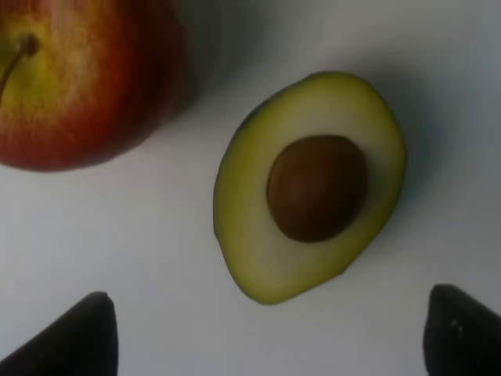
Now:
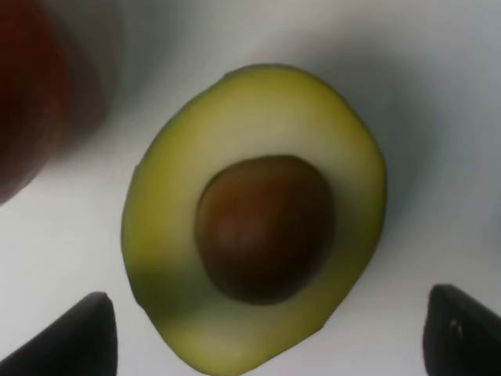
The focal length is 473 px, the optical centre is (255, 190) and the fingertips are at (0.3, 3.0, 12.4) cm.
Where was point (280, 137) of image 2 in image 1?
[338, 123]
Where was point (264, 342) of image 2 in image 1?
[301, 277]
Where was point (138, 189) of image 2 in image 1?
[234, 149]
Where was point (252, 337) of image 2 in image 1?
[293, 271]
